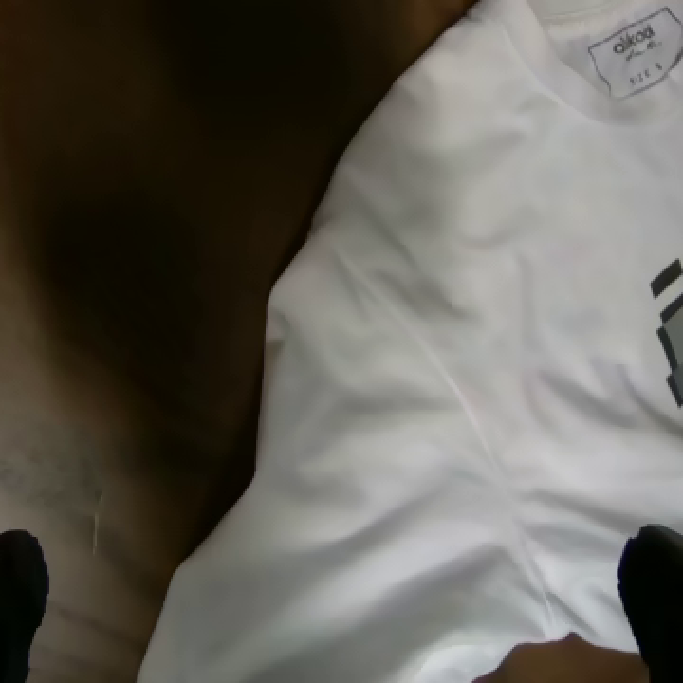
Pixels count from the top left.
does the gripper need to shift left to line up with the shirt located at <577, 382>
No
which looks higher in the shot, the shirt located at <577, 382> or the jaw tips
The shirt located at <577, 382> is higher in the shot.
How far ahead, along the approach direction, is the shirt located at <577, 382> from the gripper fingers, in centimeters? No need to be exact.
19 centimeters ahead.
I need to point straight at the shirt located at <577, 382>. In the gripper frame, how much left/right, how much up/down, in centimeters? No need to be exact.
Shift 12 centimeters to the right and 8 centimeters down.
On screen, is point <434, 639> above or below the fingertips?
In the camera image, point <434, 639> is below the fingertips.
